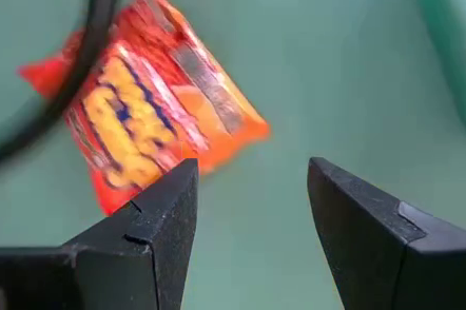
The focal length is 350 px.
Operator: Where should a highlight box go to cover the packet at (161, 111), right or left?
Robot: Left.
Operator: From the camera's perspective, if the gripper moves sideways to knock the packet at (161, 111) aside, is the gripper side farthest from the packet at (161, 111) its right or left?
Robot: Right.
